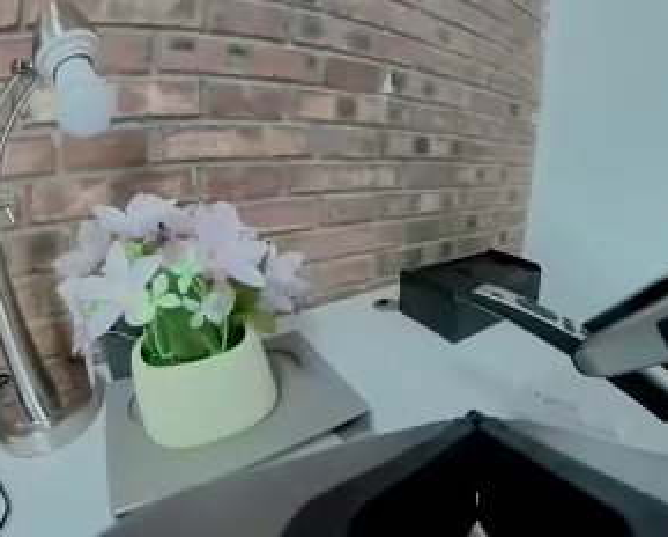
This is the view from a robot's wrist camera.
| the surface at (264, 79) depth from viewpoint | 50.4 centimetres. |
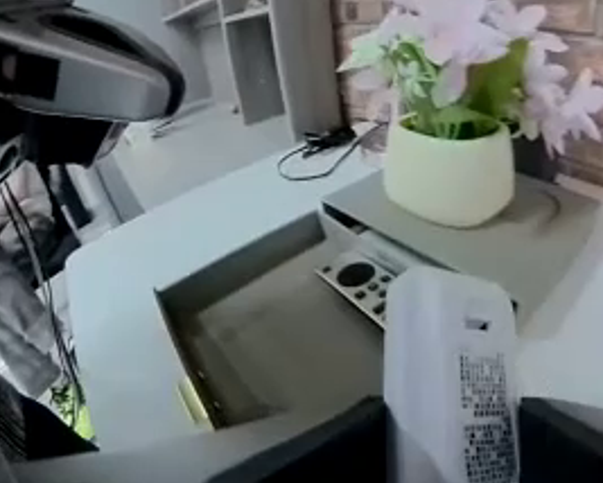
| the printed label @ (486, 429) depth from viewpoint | 8.2 centimetres. |
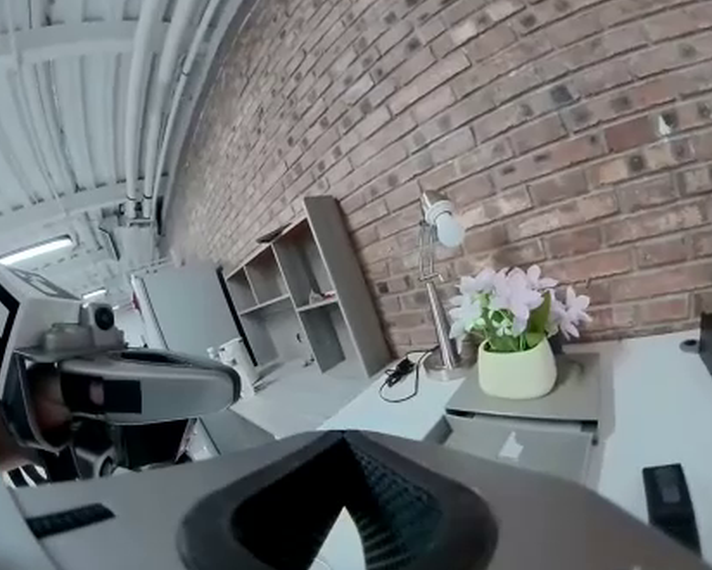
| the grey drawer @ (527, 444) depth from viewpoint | 28.0 centimetres. |
